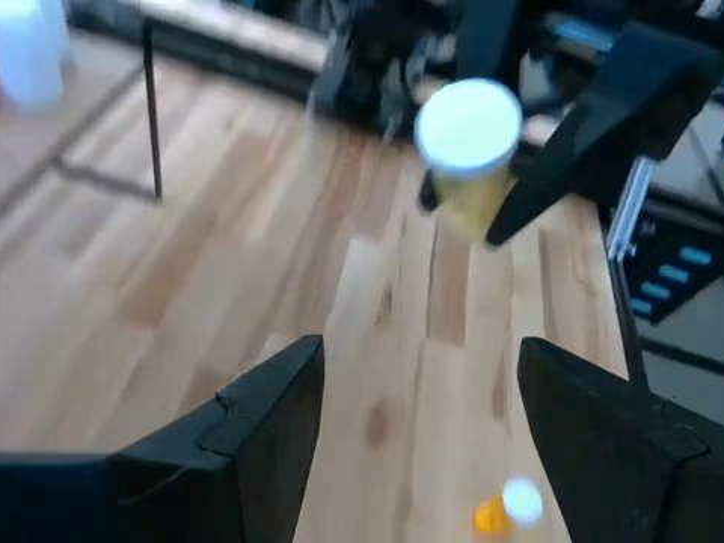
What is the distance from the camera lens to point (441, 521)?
1.205ft

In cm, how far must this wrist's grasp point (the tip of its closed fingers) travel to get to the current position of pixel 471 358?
37.3

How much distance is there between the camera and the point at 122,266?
1.452 ft

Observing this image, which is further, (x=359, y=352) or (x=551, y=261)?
(x=551, y=261)

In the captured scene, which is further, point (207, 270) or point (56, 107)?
point (207, 270)

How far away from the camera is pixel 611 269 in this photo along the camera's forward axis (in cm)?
59.8

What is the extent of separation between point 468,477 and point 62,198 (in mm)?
447

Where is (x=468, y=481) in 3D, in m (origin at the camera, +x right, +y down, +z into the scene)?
(0.086, 0.171, 0.389)

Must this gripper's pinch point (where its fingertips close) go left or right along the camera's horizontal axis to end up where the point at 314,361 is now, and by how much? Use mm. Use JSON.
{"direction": "left", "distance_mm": 24}

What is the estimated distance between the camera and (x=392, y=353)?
17.67 inches

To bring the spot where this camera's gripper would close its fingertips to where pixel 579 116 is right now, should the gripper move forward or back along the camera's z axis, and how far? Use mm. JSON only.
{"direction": "forward", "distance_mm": 55}

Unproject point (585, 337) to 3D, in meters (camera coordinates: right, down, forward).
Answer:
(0.243, 0.071, 0.516)

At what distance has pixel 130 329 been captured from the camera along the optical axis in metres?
0.406

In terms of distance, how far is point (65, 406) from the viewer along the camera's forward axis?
14.11 inches

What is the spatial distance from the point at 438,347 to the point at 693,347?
70.43 inches

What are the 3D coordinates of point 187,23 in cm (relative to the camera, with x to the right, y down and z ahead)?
(-24.0, -34.3, 68.4)

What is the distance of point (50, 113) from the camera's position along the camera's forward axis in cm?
32.8

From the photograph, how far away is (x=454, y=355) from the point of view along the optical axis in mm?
464

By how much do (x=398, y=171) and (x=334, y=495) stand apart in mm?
397

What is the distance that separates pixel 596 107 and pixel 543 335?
0.379 metres

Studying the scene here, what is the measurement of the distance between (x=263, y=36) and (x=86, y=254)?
1.487 ft

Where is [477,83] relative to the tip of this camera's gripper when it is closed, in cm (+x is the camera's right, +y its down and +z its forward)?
(1.8, -7.5, 3.3)

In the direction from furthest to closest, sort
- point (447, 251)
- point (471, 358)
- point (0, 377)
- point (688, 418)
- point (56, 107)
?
point (447, 251) → point (471, 358) → point (0, 377) → point (56, 107) → point (688, 418)

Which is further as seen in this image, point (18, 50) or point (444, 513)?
point (444, 513)

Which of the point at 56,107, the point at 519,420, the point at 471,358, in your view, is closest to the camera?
the point at 56,107

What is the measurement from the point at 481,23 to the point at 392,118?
1.595 ft

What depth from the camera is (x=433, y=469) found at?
0.390 meters
